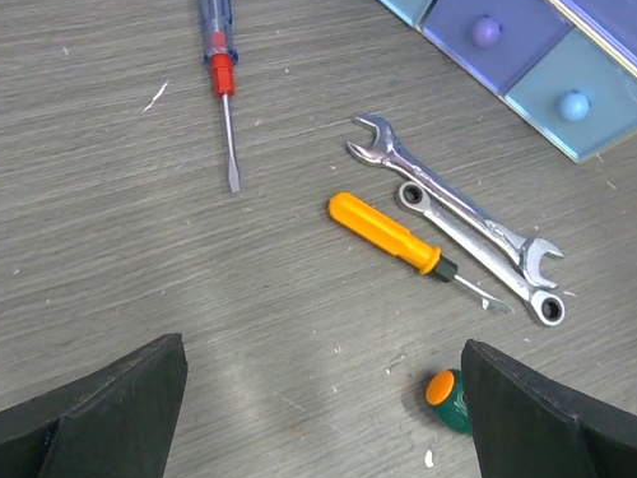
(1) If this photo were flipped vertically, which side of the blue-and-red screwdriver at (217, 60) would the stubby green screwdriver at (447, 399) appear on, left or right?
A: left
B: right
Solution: B
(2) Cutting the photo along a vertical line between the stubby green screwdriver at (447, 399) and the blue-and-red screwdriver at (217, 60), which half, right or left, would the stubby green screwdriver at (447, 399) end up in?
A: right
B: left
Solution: A
